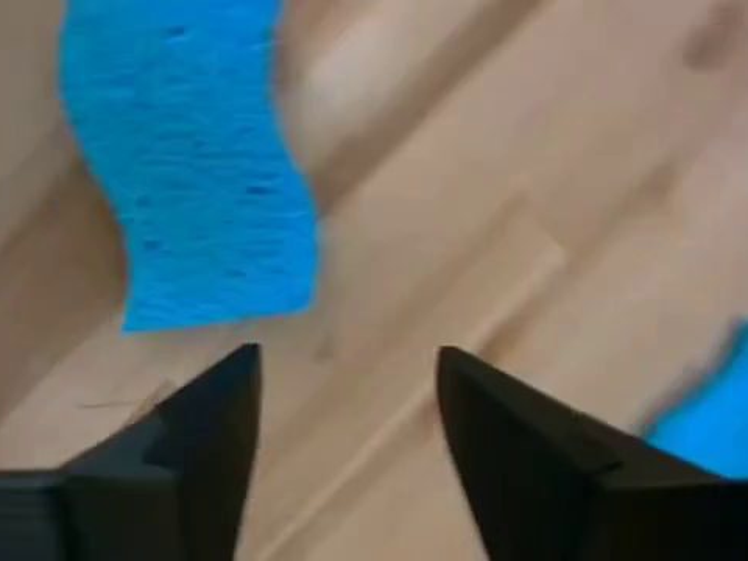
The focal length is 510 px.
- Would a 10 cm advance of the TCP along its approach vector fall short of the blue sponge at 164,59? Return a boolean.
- False
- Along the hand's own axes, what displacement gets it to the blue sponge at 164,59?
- Using the gripper's own axes, the move from the fingertips to the blue sponge at 164,59 is 5.6 cm left, 6.7 cm up and 7.1 cm forward.
